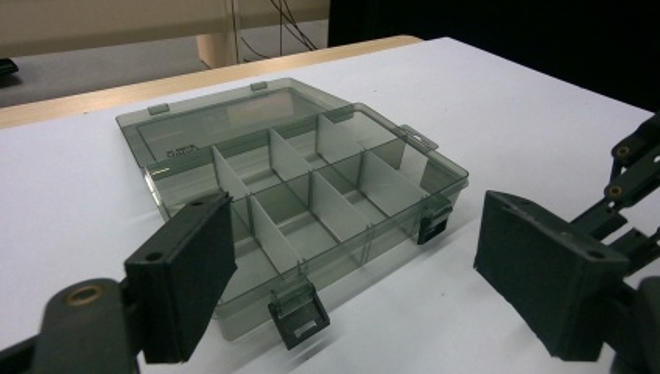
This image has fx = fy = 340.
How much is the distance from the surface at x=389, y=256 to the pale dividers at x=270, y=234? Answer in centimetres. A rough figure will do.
about 9 cm
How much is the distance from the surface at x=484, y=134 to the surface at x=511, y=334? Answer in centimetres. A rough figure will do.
about 24 cm
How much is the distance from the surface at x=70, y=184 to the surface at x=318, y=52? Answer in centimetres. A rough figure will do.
about 44 cm
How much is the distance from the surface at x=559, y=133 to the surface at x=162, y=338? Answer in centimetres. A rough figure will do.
about 46 cm
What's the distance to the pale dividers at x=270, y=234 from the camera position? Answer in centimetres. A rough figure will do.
about 21 cm
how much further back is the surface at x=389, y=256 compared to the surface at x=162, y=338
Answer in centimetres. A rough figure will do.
about 17 cm
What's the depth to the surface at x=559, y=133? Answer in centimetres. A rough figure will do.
about 40 cm
